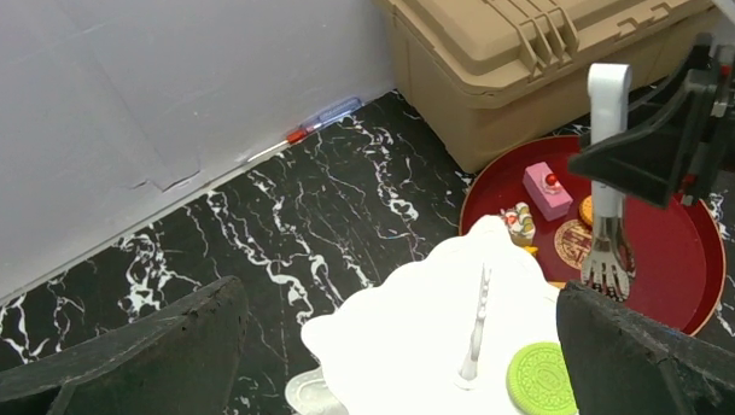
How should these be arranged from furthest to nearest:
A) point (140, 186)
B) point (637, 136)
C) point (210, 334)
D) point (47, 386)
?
point (140, 186) > point (637, 136) > point (210, 334) > point (47, 386)

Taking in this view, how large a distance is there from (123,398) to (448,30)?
0.50 meters

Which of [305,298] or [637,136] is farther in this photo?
[305,298]

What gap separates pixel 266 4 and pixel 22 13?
0.24 m

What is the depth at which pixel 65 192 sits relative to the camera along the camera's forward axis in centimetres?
63.3

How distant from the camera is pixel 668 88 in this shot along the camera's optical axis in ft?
1.19

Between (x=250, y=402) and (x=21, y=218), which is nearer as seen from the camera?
(x=250, y=402)

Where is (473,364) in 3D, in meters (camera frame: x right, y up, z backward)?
(0.061, -0.090, -0.291)

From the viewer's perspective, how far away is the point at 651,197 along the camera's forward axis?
365 millimetres

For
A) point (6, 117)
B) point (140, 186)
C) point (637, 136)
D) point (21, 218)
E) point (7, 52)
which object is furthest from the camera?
point (140, 186)

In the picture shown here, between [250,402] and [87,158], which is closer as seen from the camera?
[250,402]

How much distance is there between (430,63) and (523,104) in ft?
0.39

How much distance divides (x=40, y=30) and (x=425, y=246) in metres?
0.45

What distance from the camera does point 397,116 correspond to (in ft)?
2.47

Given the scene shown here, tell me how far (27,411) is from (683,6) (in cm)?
68.8

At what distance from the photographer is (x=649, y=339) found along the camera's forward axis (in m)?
0.09

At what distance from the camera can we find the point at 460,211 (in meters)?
0.65

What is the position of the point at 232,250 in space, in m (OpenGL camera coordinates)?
(-0.165, -0.053, -0.657)

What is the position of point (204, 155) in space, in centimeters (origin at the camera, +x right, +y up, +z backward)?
(-21.3, 6.9, -70.9)

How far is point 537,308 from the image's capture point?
30.5 centimetres

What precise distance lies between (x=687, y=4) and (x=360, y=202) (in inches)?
17.51

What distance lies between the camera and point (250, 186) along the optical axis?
70.9 centimetres

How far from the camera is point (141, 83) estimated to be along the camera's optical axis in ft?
1.98
